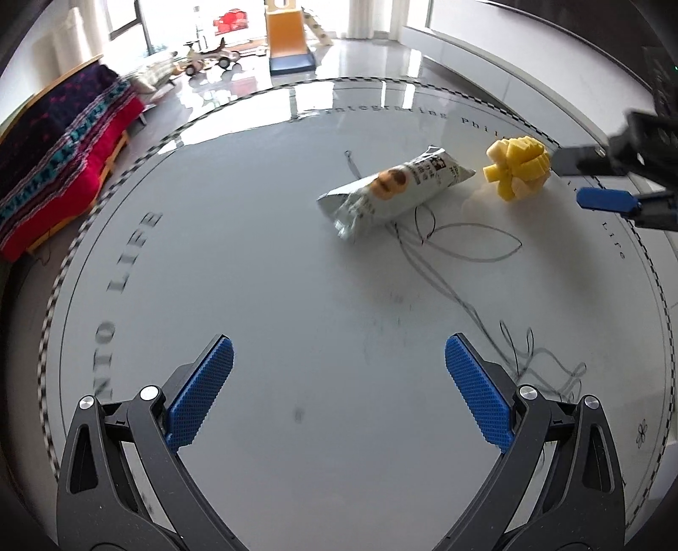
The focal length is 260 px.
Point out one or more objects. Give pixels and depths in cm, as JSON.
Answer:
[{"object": "snack wrapper", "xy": [394, 191], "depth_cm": 17.0}]

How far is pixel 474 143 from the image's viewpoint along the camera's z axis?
0.839 ft

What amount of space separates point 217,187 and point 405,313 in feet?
0.603

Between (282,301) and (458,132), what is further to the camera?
(458,132)

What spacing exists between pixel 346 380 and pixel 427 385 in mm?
45

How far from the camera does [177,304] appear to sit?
14.7cm

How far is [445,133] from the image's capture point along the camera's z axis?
260 mm

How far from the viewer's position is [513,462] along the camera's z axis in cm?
3.9

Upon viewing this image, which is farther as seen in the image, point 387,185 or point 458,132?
point 458,132

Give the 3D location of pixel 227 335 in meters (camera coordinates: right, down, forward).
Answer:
(-0.066, 0.037, 0.139)

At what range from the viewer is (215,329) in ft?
0.460

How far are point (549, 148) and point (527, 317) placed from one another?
0.330 metres

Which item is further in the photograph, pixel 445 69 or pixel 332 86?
pixel 445 69

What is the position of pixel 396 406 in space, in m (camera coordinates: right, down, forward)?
(0.029, 0.071, 0.122)

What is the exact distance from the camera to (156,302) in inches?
5.78

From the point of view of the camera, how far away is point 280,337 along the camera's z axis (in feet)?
0.460

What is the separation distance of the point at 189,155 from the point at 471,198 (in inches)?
11.46

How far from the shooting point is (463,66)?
107.6 cm
